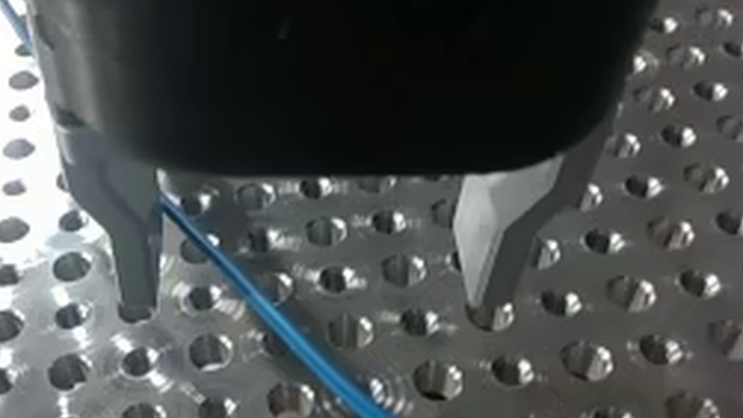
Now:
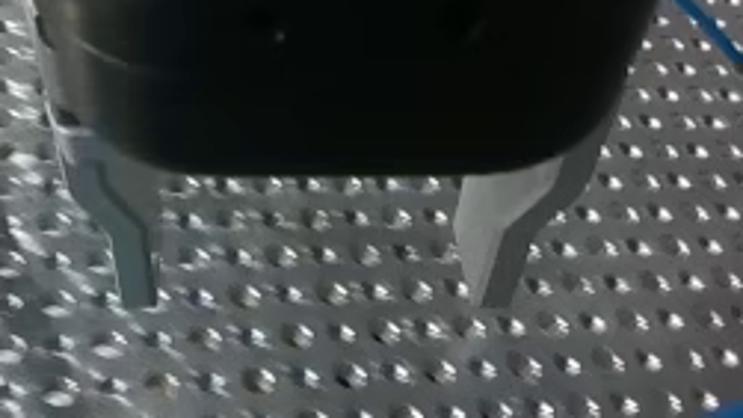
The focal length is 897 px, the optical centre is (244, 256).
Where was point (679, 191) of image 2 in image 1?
out of view
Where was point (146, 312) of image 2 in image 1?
hidden
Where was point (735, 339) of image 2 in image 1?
out of view
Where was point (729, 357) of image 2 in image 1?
out of view
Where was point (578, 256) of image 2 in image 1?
out of view
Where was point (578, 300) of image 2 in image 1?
out of view
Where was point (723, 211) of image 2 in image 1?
out of view
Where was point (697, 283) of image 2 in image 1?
out of view
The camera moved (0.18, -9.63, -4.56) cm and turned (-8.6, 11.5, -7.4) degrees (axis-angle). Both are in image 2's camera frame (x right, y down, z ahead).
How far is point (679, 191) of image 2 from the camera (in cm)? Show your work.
In image 1: out of view, so can't triangulate
Depth by eye ≈ 33.0 cm
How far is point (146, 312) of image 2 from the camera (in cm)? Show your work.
In image 1: hidden, so can't triangulate
Depth by eye ≈ 26.9 cm
